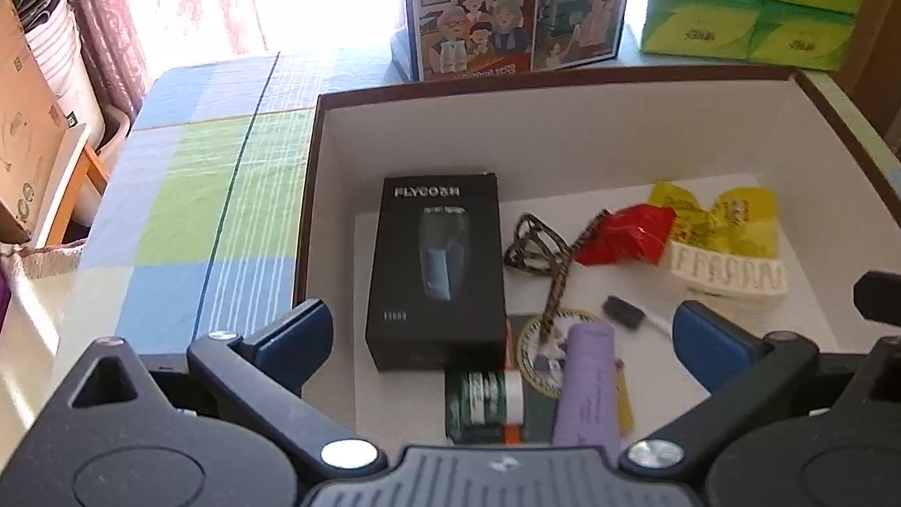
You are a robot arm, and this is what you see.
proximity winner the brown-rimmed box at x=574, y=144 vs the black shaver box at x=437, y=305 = The black shaver box
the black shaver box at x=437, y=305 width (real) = 3.0 in
